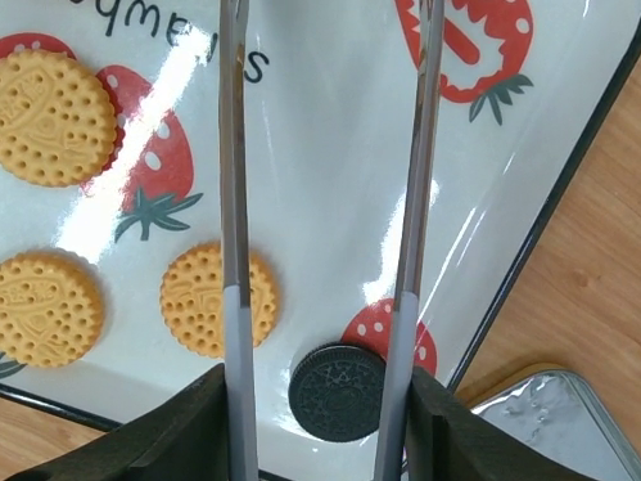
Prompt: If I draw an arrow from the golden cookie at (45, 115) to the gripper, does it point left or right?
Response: right

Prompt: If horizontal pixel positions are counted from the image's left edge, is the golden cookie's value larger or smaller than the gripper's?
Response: smaller

